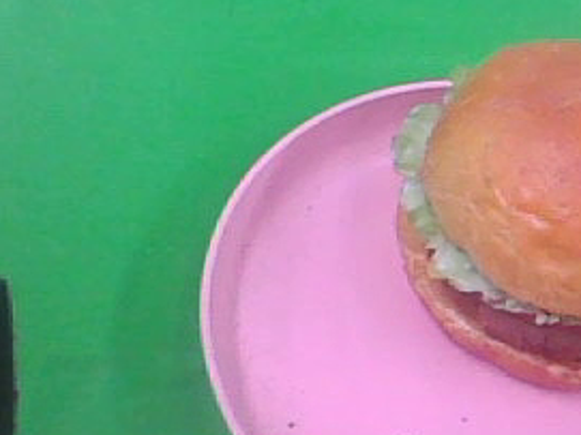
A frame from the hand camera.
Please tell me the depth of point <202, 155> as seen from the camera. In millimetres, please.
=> 449mm
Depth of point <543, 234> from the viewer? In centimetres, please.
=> 31.7cm
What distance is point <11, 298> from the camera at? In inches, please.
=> 16.1in
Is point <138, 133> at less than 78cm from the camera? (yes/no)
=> Yes
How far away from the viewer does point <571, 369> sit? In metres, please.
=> 0.364m
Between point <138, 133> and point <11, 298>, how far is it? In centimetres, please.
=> 8.9cm
